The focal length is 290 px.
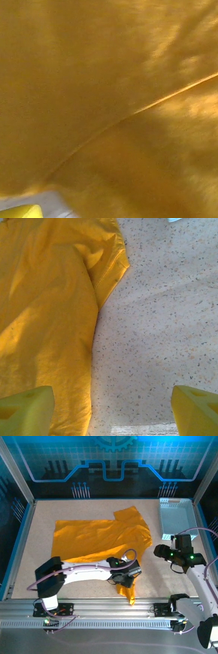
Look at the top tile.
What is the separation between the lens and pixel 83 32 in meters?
0.120

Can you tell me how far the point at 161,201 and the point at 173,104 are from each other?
0.043 meters

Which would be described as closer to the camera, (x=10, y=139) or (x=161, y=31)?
(x=161, y=31)

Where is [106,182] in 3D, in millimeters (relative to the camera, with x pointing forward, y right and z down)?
(128, -1, 32)

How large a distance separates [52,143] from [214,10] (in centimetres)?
8.8

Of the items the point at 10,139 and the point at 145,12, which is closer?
the point at 145,12

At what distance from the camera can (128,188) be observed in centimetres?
12.7

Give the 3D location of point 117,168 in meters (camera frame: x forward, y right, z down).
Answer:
(0.127, 0.004, 0.026)

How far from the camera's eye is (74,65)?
0.123 metres

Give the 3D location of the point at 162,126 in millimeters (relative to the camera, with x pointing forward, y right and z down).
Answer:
(118, 22, 7)

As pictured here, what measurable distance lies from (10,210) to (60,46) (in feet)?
0.217

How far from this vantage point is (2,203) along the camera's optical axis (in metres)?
0.153

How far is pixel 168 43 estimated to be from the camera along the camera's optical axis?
115 mm

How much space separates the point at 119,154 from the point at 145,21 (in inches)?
2.19

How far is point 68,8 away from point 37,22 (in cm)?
1.4

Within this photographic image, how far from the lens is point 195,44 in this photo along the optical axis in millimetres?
114

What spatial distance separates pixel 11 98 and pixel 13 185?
0.041 meters

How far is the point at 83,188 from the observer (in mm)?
130

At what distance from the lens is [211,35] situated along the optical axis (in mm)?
114

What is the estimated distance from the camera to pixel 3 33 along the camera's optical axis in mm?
128
